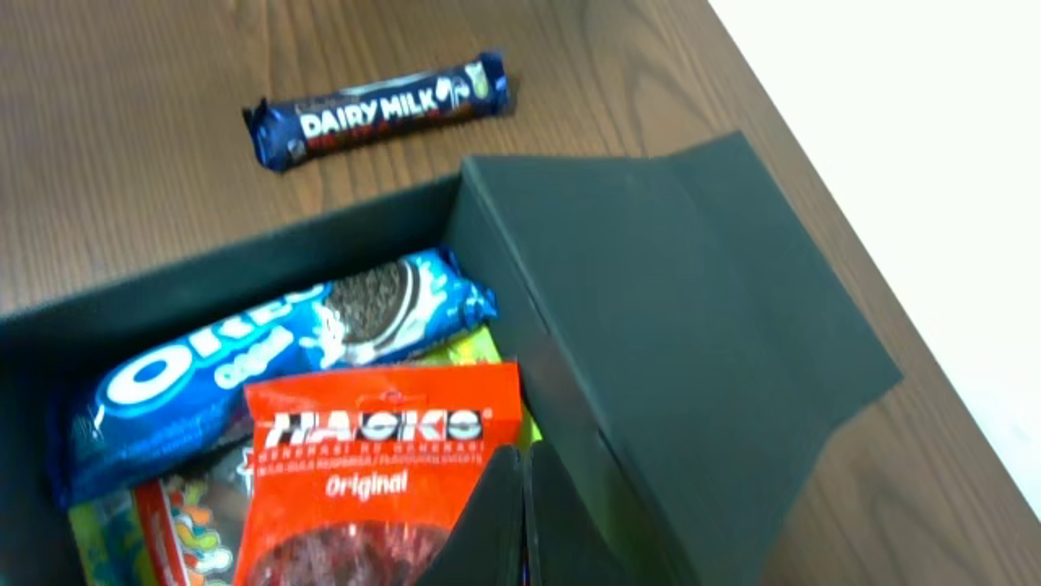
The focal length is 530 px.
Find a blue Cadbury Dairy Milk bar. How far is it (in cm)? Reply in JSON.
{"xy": [301, 129], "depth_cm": 26.9}
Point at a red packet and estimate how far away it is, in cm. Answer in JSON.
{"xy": [378, 438], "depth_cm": 21.1}
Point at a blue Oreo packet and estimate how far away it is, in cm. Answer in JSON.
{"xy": [160, 412], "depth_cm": 19.6}
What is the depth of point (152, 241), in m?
0.26
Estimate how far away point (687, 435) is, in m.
0.22
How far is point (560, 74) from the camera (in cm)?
35.9
